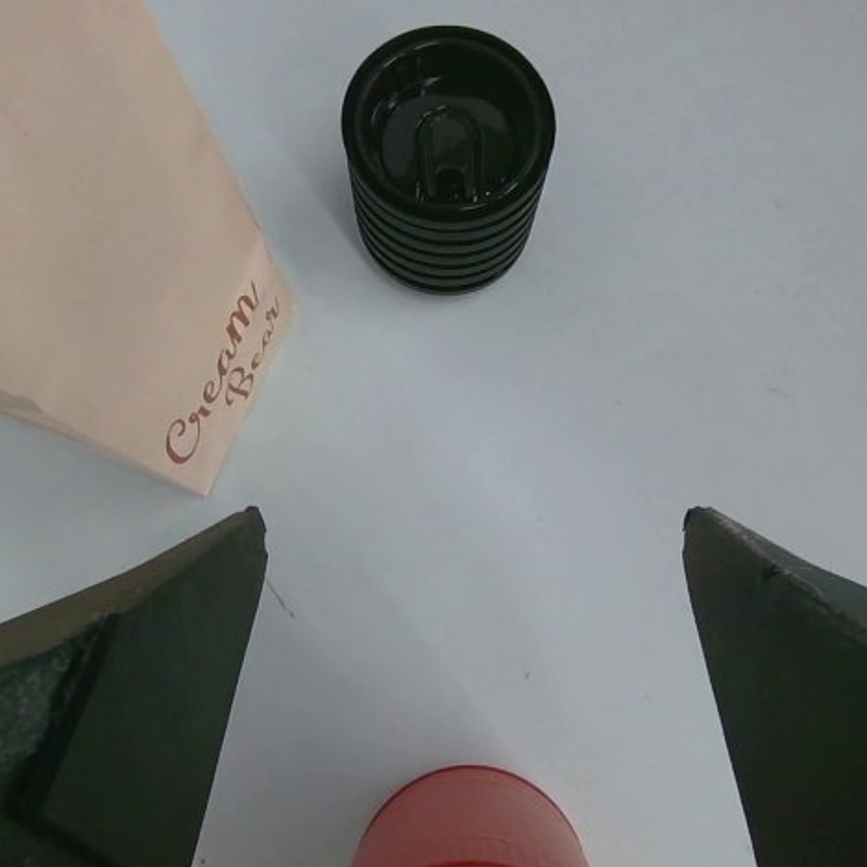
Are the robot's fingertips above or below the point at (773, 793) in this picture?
above

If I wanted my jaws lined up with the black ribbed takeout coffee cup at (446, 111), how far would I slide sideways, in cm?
1.2 cm left

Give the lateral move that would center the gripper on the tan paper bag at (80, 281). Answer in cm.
11.6 cm left

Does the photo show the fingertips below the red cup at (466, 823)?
no

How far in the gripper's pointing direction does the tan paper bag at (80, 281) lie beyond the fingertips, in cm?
~9.1 cm

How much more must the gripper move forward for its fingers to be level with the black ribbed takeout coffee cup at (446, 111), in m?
~0.237 m

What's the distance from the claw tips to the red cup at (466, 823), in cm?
~13.5 cm

